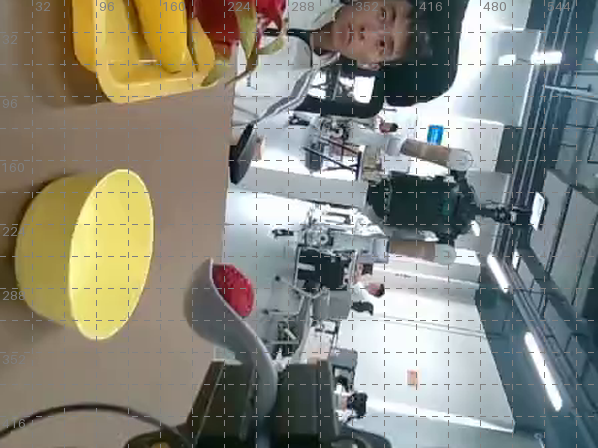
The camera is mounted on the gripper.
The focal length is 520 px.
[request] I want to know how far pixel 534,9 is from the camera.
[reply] 5.77 m
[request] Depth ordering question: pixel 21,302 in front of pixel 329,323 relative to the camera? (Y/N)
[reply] Y
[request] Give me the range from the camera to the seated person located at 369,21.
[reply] 1.17 m
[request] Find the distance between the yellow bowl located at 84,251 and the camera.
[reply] 0.39 m
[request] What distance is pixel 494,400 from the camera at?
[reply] 6.03 m
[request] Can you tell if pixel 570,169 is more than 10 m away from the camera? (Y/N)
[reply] N
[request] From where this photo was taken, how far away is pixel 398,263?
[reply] 7.06 m
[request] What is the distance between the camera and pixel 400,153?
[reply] 2.30 m
